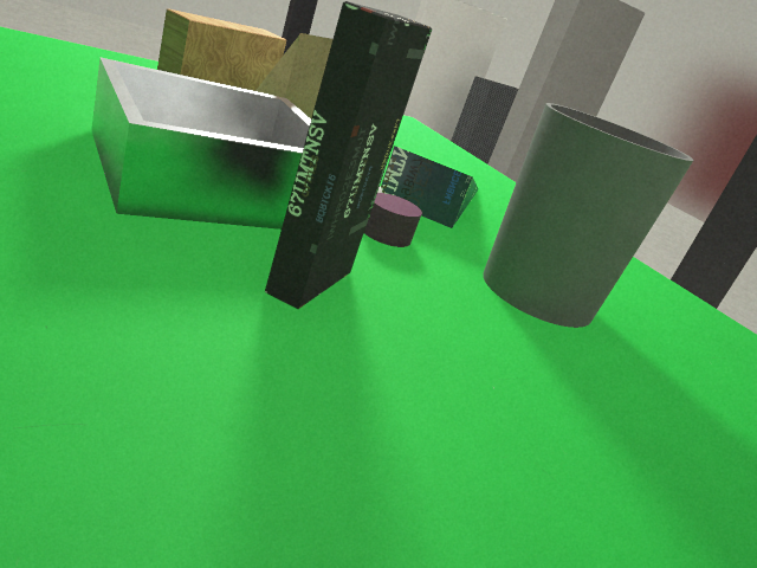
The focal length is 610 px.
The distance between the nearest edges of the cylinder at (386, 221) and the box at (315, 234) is 2 inches.
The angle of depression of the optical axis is 25 deg.
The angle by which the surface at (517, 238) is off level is 87 deg.
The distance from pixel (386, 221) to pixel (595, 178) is 5 inches.
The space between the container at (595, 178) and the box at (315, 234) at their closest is 3 inches.
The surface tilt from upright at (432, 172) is 0 deg.
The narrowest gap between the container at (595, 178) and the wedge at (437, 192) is 2 inches.
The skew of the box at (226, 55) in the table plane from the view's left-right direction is 50 deg.
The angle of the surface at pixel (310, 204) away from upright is 0 deg.
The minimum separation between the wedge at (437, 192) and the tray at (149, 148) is 3 inches.
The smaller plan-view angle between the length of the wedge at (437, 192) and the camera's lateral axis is 73 deg.
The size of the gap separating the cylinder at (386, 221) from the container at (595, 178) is 2 inches.
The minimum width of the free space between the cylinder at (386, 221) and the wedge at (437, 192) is 2 inches.
